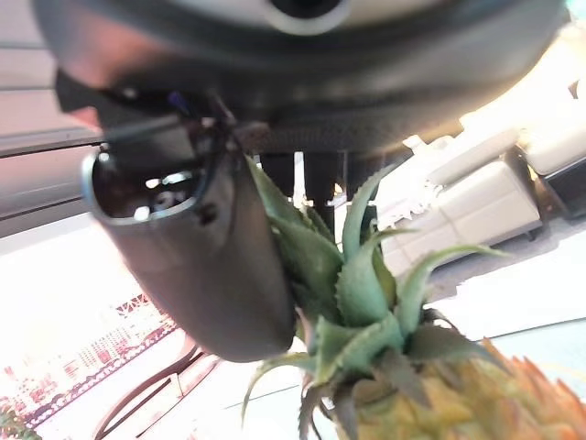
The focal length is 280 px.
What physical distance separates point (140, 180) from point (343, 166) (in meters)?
0.075

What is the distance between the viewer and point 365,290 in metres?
0.090

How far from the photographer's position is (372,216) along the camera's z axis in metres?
0.107

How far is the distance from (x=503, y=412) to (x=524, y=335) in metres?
0.199

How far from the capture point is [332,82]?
49 mm

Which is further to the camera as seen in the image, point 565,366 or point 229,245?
point 565,366

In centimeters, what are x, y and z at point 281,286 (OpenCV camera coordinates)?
(-0.3, 1.8, 8.6)

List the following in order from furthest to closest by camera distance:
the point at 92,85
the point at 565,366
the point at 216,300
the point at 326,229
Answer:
the point at 565,366 → the point at 326,229 → the point at 216,300 → the point at 92,85

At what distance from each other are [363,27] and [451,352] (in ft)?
0.274

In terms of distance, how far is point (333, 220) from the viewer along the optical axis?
0.112 m

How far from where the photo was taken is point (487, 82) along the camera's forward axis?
49 mm

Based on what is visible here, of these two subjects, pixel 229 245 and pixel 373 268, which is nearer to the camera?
pixel 229 245

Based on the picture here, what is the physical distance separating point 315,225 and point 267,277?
0.113ft

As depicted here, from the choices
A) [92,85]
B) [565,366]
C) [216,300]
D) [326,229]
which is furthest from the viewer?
[565,366]

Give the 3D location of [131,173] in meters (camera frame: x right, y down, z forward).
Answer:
(-0.033, -0.011, 0.057)

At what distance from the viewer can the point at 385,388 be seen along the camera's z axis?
0.082 m

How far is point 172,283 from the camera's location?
0.212ft

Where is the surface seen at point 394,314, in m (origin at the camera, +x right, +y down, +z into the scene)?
(0.035, 0.029, 0.091)

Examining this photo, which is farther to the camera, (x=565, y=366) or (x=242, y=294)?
(x=565, y=366)

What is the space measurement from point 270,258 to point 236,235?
0.017 meters

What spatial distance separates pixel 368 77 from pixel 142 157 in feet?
0.149

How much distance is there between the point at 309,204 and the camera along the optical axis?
118 mm

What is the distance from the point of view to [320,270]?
95 mm
